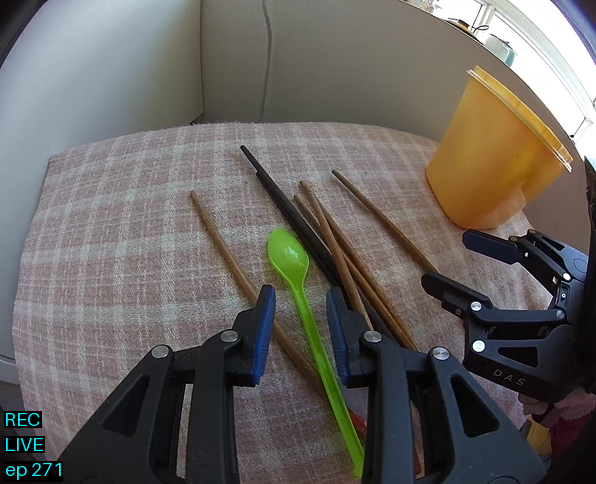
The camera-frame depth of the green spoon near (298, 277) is 0.136 m.
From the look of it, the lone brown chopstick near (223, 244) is 0.143 m from the camera.
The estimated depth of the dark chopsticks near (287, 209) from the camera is 0.161 m.
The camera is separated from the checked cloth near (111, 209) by 0.139 m.
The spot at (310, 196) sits 0.173 m from the camera.
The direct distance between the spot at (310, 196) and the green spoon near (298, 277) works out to 0.067 m.
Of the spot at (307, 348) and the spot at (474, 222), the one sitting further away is the spot at (474, 222).
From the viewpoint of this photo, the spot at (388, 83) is 0.279 m away.
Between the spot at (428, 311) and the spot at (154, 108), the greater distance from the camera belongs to the spot at (154, 108).
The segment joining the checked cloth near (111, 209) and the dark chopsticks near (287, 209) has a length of 0.144 m.
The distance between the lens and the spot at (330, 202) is 0.178 m.
